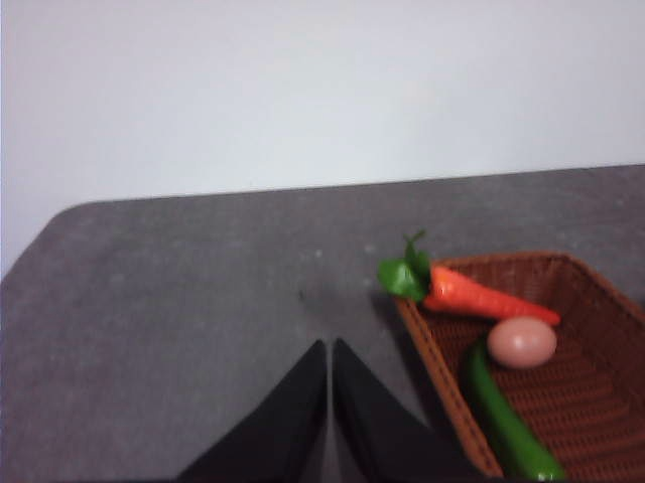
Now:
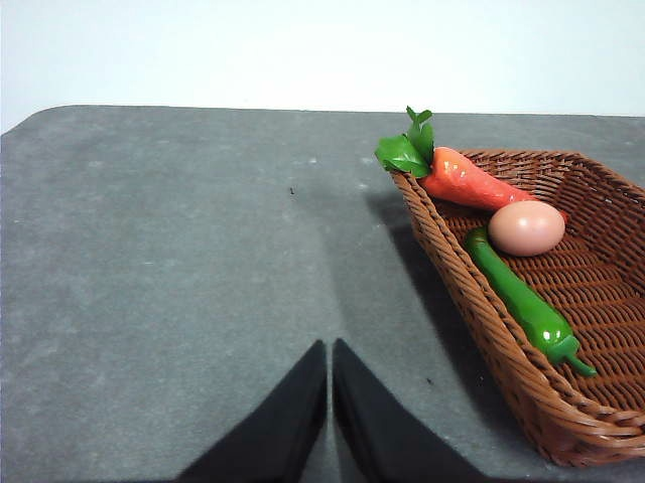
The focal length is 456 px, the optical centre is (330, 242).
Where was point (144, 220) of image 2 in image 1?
[169, 346]
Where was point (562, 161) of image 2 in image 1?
[552, 262]
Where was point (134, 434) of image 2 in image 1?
out of view
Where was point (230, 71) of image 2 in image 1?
[234, 160]
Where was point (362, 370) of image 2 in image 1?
on the gripper
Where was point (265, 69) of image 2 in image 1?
[267, 156]
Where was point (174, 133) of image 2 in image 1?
[187, 230]
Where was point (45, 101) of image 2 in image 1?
[63, 201]
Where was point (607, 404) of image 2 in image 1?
out of view
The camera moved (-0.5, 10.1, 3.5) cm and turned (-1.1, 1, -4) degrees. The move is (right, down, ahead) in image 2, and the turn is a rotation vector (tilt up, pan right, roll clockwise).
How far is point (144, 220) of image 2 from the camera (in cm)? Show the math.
Match in image 1: (169, 346)
Lens distortion: small
Corrected for the turn = (169, 346) rotated by (1.1, -1, 4) degrees = (154, 326)
Shift in y = 326 - 220 = 106 px
Pixels from centre = 326 - 242 = 84 px
Depth = (focal length * move down - pixels from centre * move ahead) / shift = (456 * 10.1 - 84 * 3.5) / 106 = (4605.6 - 294) / 106 = 4311.6 / 106 = 40.7 cm
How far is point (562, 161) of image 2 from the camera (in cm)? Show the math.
Match in image 1: (552, 262)
Lens distortion: small
Corrected for the turn = (552, 262) rotated by (1.1, -1, 4) degrees = (540, 268)
Shift in y = 268 - 161 = 107 px
Pixels from centre = 268 - 242 = 26 px
Depth = (focal length * move down - pixels from centre * move ahead) / shift = (456 * 10.1 - 26 * 3.5) / 107 = (4605.6 - 91) / 107 = 4514.6 / 107 = 42.2 cm
